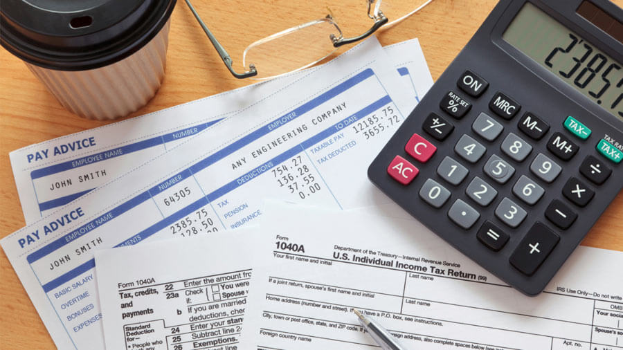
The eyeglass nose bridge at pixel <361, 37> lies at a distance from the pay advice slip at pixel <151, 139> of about 0.11 metres.
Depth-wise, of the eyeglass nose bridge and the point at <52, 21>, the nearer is the point at <52, 21>.
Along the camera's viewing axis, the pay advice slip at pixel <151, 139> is 0.43 metres out.
